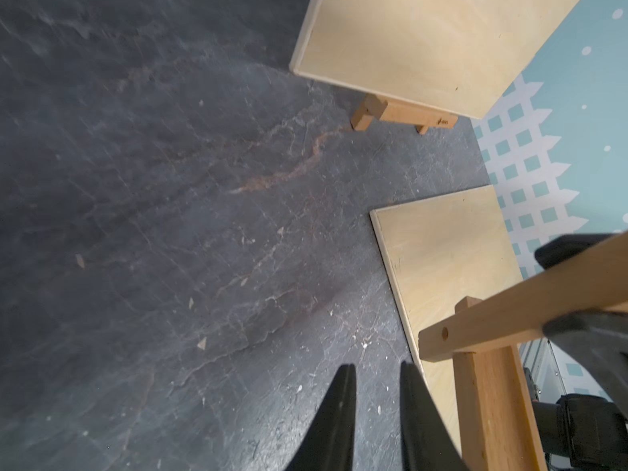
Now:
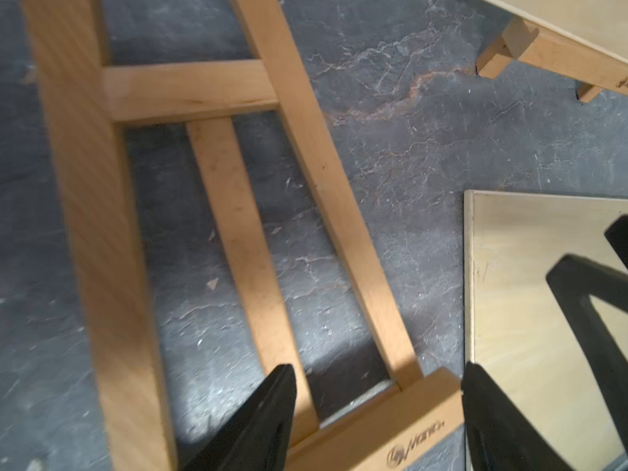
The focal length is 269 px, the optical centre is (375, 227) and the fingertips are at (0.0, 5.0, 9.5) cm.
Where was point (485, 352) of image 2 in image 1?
[416, 322]
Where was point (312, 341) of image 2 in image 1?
[296, 362]
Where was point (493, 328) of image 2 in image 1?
[416, 303]
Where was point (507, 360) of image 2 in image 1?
[432, 320]
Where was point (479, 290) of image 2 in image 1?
[400, 278]
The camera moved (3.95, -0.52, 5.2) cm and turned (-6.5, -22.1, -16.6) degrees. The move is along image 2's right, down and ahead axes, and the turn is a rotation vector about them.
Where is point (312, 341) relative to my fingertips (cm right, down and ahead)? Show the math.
In image 1: (296, 362)
Lens distortion: small
Corrected for the turn = (296, 362) rotated by (6.5, 22.1, 16.6) degrees = (374, 309)
Parallax in x = 374 - 312 = 62 px
Pixels from centre = 374 - 375 = -1 px
Depth = (focal length · move right - pixels from centre · move ahead) / parallax = (269 · 3.95 - (-1) · 5.2) / 62 = (1062.55 - (-5.2)) / 62 = 1067.75 / 62 = 17.2 cm
Right of the camera ≈ -4.1 cm
Down from the camera ≈ 6.9 cm
Offset = (right, down, depth) - fingertips = (-4.1, 6.9, 17.2) - (0.0, 5.0, 9.5) = (-4.1, 1.9, 7.7) cm
If I closed now, would that point be between the fingertips? no
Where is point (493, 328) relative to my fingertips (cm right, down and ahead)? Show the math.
In image 1: (416, 303)
Lens distortion: small
Corrected for the turn = (416, 303) rotated by (6.5, 22.1, 16.6) degrees = (507, 304)
Parallax in y = 304 - 328 = -24 px
Pixels from centre = 304 - 227 = 77 px
Depth = (focal length · move down - pixels from centre · move ahead) / parallax = (269 · (-0.52) - 77 · 5.2) / (-24) = (-139.88 - 400.4) / (-24) = -540.28 / (-24) = 22.5 cm
Right of the camera ≈ 9.8 cm
Down from the camera ≈ 7.9 cm
Offset = (right, down, depth) - fingertips = (9.8, 7.9, 22.5) - (0.0, 5.0, 9.5) = (9.8, 2.9, 13.0) cm
If I closed now, would that point be between the fingertips? no
